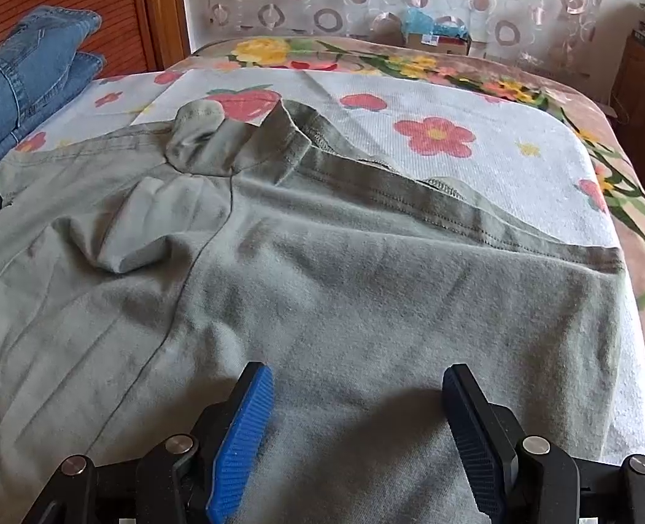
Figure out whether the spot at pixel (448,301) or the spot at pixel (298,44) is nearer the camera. The spot at pixel (448,301).
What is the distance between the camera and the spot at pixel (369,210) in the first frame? 18.9 cm.
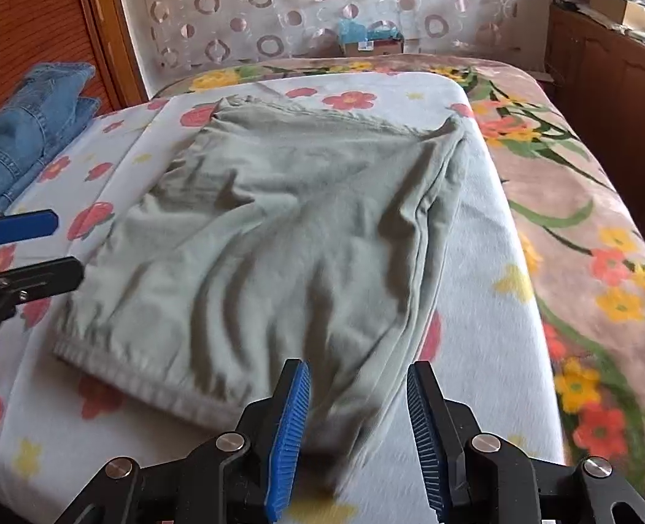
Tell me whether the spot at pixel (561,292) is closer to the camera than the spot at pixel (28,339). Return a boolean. False
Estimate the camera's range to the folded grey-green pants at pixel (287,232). 23.6 cm.
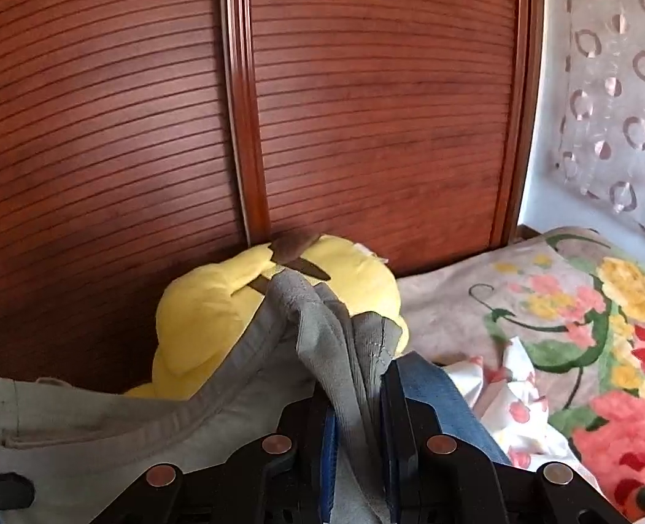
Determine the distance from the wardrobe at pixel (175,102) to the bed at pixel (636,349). 94.1 cm.
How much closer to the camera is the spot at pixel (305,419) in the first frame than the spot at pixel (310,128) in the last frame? 54.0 cm.
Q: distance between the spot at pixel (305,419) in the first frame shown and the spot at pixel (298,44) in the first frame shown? 129.8 cm.
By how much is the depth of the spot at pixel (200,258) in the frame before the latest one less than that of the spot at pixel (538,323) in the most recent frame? 38.4 cm.
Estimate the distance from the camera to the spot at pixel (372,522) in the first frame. 9.4 cm.
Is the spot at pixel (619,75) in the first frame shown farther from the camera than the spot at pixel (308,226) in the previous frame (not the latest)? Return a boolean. True
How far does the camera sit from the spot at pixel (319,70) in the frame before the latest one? 125.2 cm.
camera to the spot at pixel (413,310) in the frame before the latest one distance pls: 18.1 cm.
